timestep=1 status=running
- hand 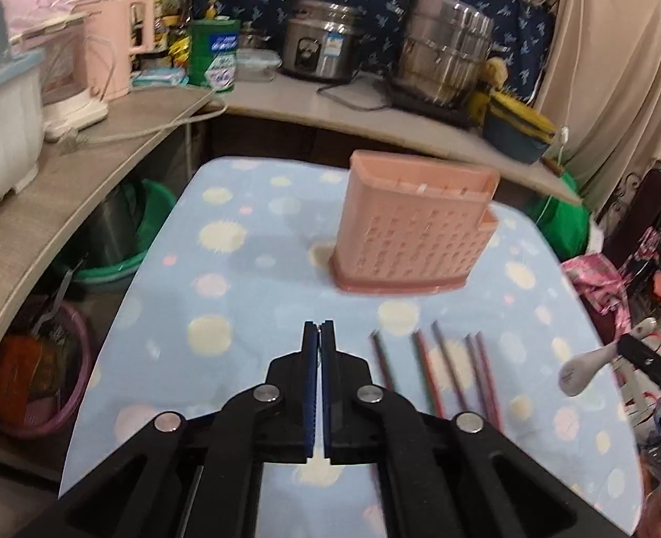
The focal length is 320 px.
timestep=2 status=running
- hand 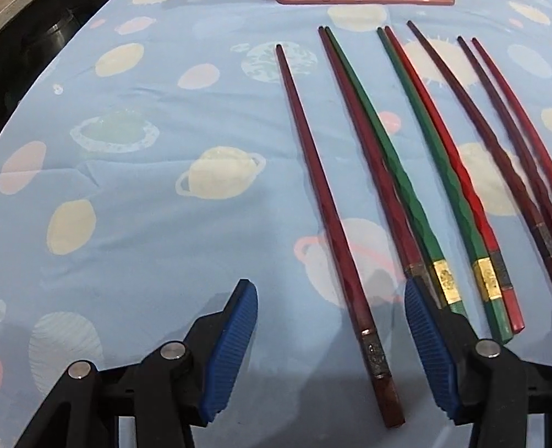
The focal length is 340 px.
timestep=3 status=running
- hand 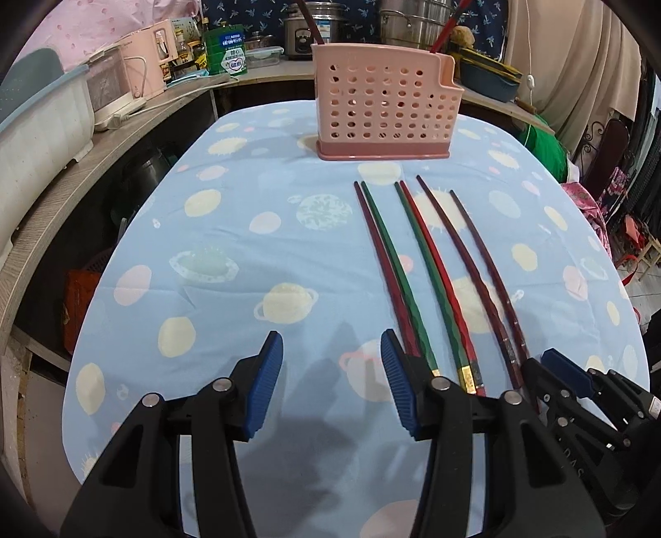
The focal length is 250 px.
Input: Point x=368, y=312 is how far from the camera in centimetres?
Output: 17.4 cm
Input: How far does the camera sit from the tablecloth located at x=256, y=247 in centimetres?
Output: 21.0 cm
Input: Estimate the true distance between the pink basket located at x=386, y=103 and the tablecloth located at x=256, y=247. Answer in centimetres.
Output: 21.5 cm
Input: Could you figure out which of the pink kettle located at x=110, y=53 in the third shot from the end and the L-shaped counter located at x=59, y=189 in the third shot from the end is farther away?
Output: the pink kettle
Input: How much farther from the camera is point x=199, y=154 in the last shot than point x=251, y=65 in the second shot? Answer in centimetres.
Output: 11.5 cm
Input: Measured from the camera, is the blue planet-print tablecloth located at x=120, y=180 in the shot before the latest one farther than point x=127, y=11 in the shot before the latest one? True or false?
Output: false
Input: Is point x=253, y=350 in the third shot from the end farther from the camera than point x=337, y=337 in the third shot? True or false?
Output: true
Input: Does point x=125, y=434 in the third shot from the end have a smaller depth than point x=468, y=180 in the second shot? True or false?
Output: false
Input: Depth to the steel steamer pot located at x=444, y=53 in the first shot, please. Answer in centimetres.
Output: 68.0 cm
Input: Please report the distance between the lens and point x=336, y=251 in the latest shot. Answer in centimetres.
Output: 20.8 cm
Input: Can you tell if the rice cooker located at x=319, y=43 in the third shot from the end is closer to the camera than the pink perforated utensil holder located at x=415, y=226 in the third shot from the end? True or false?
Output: false
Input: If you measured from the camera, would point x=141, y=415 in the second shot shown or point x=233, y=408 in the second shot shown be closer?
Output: point x=141, y=415 in the second shot shown
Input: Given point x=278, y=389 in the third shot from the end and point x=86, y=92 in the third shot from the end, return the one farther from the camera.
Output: point x=86, y=92 in the third shot from the end
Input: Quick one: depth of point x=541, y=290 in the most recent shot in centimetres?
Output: 17.9 cm
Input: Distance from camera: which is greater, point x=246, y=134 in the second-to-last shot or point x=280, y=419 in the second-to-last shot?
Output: point x=246, y=134 in the second-to-last shot
